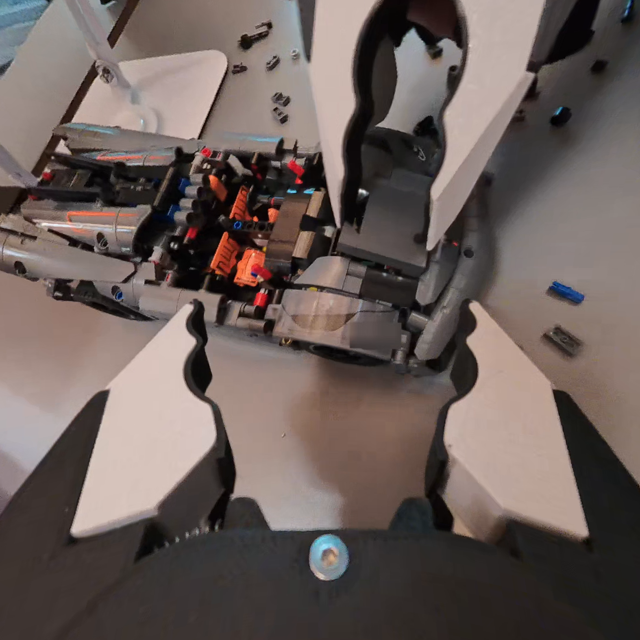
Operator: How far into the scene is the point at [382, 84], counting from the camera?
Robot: 6.0 in
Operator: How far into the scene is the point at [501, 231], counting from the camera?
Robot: 7.5 in
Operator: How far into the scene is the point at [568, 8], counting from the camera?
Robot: 3.6 in
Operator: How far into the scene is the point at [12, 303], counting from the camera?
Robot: 11.5 in
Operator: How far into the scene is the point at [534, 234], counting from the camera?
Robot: 7.3 in
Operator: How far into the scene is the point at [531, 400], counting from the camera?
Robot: 3.1 in
